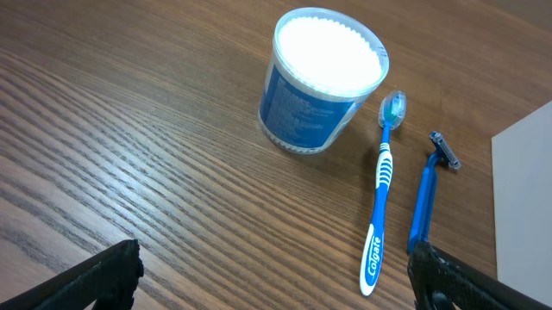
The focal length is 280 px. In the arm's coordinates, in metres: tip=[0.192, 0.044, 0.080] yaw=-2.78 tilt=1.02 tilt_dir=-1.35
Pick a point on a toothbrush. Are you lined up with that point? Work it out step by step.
Toothbrush: at (379, 202)
Spot straight below the gripper: (241, 286)
Offset right in the picture ≈ 0.104 m
Offset up in the picture ≈ 0.062 m
Picture right, in the arm's axes = (cos(yaw), sin(yaw)) = (cos(-2.78), sin(-2.78)) = (-0.935, -0.354)
Picture up, in the arm's axes = (-sin(yaw), cos(yaw)) = (0.354, -0.935)
Move = offset right · picture right + offset up · picture up = 0.104 · (-0.935, -0.354) + 0.062 · (0.354, -0.935) = (-0.075, -0.095) m
New position = tip + move = (0.192, 0.044) + (-0.075, -0.095) = (0.117, -0.051) m
Length of the move = √((-0.075)² + (-0.095)²) = 0.121 m
Lined up (within 0.02 m)? 0.121 ≥ 0.02, so no
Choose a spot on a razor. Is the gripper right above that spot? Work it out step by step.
Razor: at (424, 202)
Spot straight below the gripper: (241, 286)
Offset right in the picture ≈ 0.149 m
Offset up in the picture ≈ 0.068 m
Picture right, in the arm's axes = (cos(yaw), sin(yaw)) = (cos(-2.78), sin(-2.78)) = (-0.935, -0.354)
Picture up, in the arm's axes = (-sin(yaw), cos(yaw)) = (0.354, -0.935)
Move = offset right · picture right + offset up · picture up = 0.149 · (-0.935, -0.354) + 0.068 · (0.354, -0.935) = (-0.115, -0.116) m
New position = tip + move = (0.192, 0.044) + (-0.115, -0.116) = (0.077, -0.072) m
Length of the move = √((-0.115)² + (-0.116)²) = 0.163 m
Lined up (within 0.02 m)? 0.163 ≥ 0.02, so no
